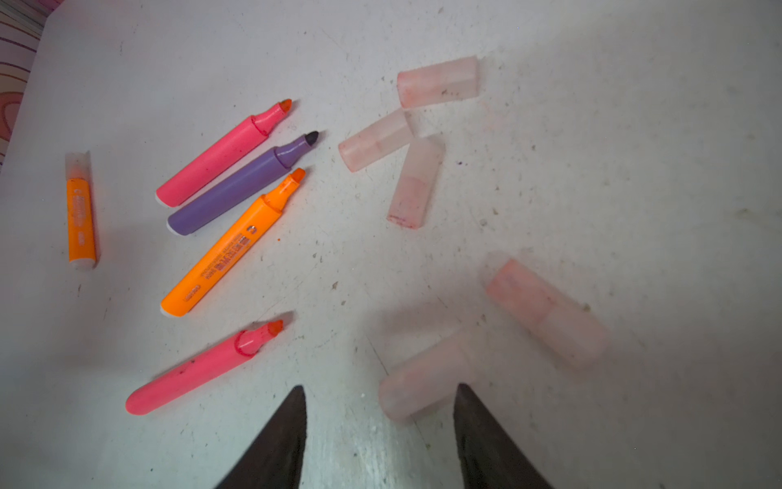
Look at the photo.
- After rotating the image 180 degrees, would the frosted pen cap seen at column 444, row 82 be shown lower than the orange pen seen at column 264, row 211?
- Yes.
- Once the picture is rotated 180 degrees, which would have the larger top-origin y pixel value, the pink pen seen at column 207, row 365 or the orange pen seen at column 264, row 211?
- The orange pen.
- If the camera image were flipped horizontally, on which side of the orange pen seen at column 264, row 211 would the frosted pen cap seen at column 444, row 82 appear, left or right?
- Left.
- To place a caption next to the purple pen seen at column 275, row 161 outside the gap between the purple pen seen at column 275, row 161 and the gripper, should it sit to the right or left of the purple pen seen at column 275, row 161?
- Left.
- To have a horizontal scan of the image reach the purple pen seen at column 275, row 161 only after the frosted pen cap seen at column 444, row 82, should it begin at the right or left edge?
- Right.
